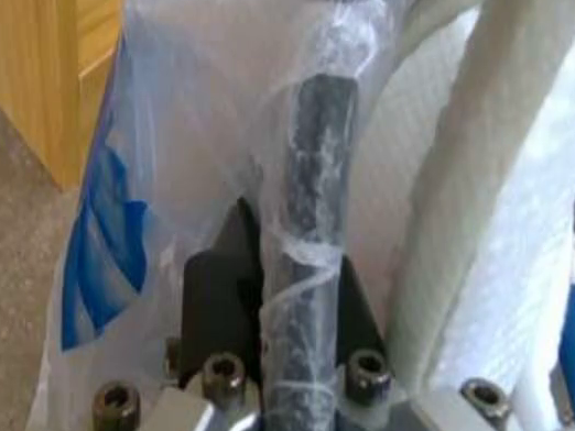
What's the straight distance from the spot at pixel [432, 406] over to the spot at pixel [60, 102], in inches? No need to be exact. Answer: ~12 inches
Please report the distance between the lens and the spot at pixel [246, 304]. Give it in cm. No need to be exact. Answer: Around 12 centimetres.
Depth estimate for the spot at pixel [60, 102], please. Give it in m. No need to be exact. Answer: Approximately 0.34 metres.
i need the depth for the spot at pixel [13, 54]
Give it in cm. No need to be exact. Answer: 35 centimetres from the camera.
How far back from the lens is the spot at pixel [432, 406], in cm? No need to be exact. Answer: 9 centimetres or so.
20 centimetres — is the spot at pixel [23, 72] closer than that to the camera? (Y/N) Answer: N
